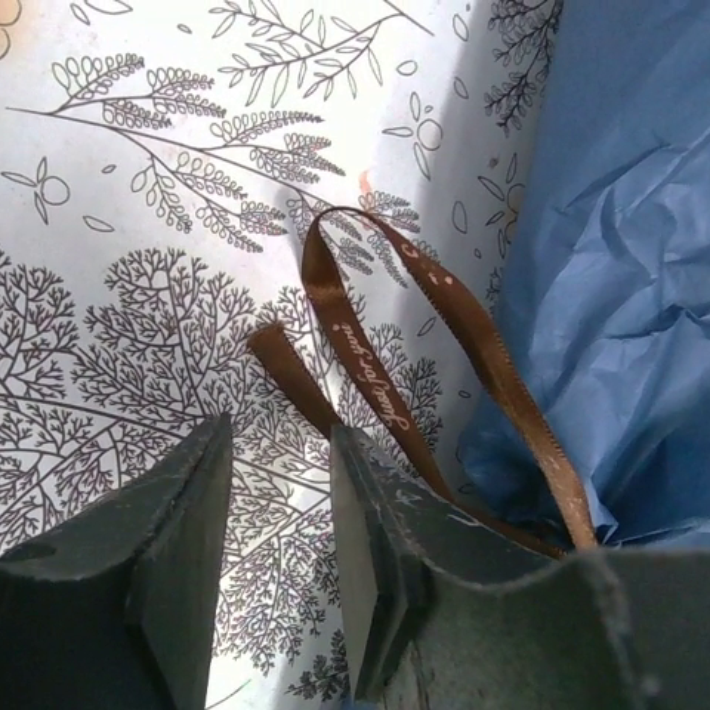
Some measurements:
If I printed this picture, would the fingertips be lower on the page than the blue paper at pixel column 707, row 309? yes
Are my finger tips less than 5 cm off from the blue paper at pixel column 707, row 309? no
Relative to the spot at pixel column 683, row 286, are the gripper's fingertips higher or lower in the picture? lower
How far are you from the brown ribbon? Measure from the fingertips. approximately 5.1 cm
